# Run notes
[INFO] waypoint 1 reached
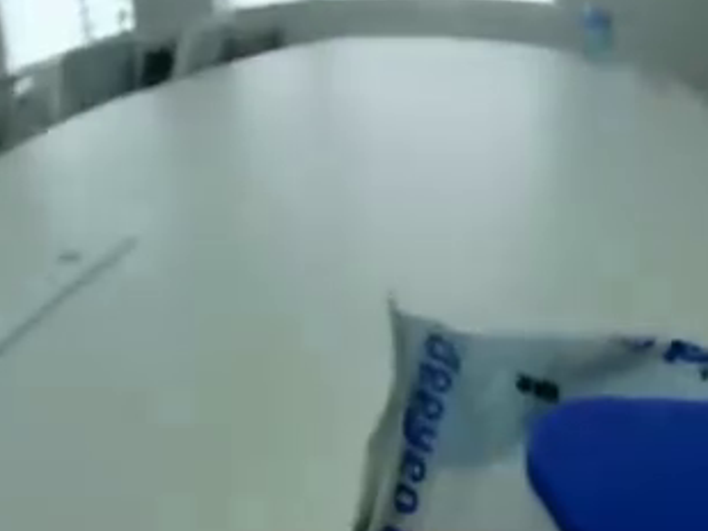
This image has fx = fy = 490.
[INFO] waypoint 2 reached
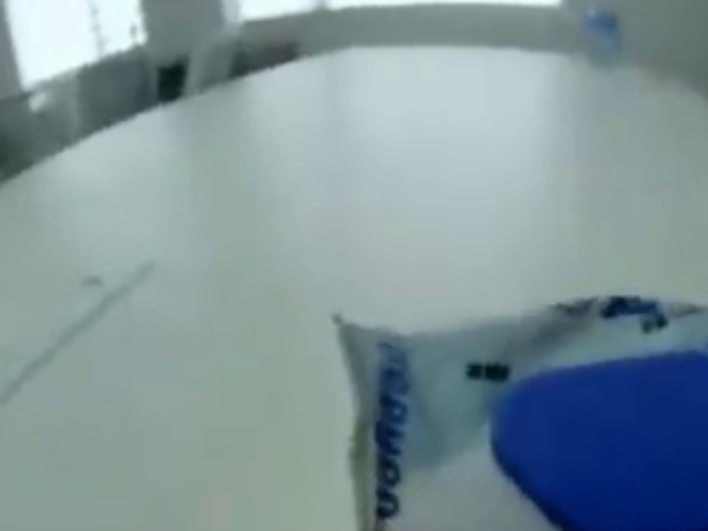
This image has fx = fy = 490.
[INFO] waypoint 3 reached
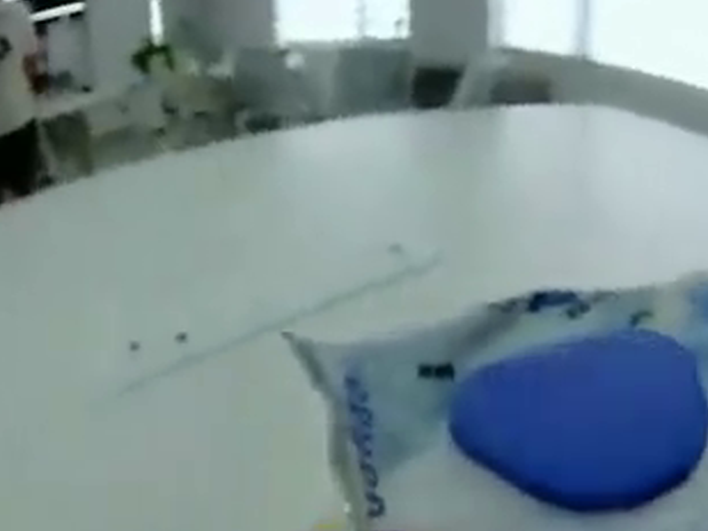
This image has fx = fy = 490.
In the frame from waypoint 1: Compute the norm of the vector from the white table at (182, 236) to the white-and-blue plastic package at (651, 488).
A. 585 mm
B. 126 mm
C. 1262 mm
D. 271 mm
D
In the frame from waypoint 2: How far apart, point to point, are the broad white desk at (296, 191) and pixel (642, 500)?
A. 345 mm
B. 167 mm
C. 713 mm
A
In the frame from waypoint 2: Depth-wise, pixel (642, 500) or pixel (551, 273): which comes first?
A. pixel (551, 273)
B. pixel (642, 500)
B
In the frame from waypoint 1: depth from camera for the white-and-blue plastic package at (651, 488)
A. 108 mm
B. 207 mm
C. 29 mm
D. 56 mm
A
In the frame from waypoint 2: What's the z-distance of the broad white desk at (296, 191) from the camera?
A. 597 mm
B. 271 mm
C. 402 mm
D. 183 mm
C
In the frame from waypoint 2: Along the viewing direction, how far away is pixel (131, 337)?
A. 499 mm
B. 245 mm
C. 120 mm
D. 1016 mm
B
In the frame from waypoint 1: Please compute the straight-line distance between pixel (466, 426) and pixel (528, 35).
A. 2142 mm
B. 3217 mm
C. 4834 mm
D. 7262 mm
A
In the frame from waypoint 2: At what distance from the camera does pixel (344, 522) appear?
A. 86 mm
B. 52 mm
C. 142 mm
C
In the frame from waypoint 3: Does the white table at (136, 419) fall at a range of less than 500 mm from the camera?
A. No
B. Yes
B
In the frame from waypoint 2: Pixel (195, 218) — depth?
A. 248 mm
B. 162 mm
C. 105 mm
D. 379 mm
D
